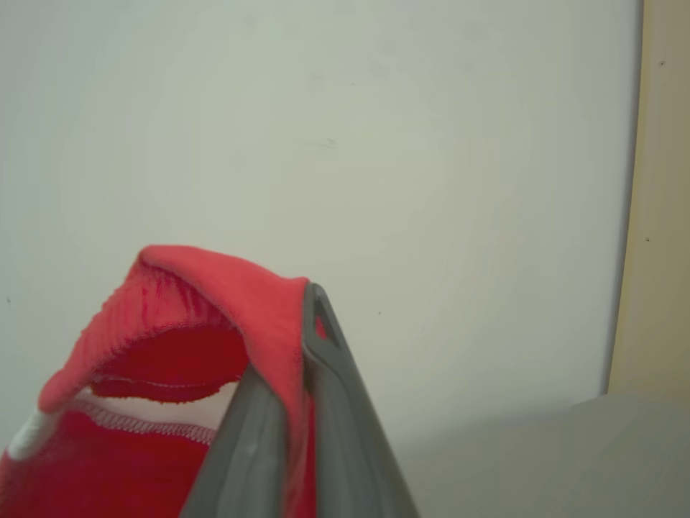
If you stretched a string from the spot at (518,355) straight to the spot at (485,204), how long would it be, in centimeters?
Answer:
35.5 cm
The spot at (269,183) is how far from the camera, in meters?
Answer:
0.505 m
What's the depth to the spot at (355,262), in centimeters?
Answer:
59.5 cm
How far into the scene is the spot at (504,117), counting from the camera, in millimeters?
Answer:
718 mm
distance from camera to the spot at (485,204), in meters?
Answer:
0.723 m
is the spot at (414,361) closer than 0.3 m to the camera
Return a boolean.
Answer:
False
